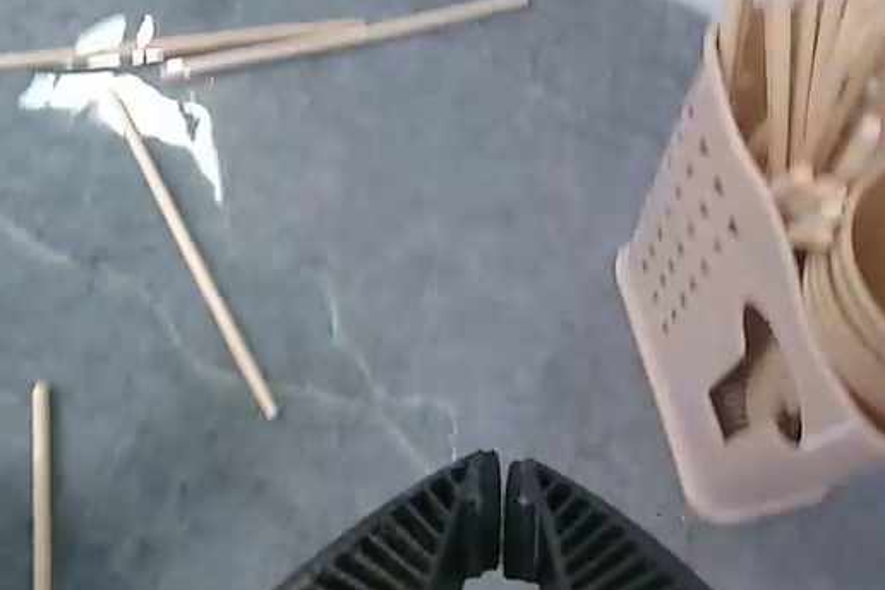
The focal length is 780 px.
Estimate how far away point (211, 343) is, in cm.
35.1
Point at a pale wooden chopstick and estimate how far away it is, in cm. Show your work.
Pixel: (400, 26)
Endpoints: (163, 73), (528, 0)
Apparent span = √((528 - 163)² + (73 - 0)²) = 372 px
Physical span ≈ 19.3 cm
Depth = focal length × physical span / apparent span = 780 × 19.3 / 372 = 40.5 cm
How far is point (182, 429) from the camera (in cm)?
33.8
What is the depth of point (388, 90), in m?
0.403
